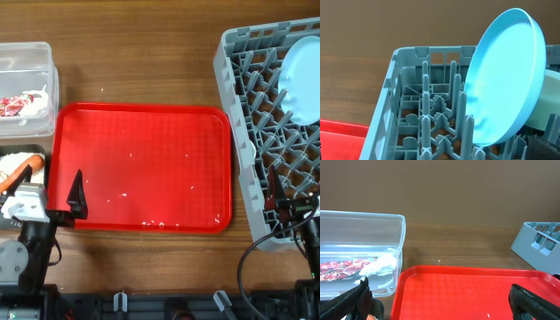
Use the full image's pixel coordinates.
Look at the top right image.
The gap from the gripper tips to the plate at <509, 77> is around 0.236 m.
